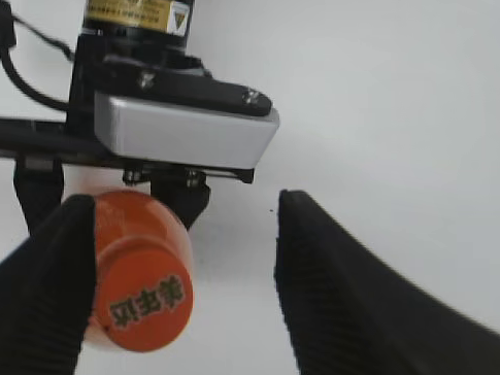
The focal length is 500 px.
### If a portrait-mode effect kept the foreground crisp and blurred the background, which of the label located at (111, 4) or the bottle located at (143, 300) would end up blurrier?
the label

### Sharing only one half of the picture, right or left, which half would mostly leave out the label located at (111, 4)?
right

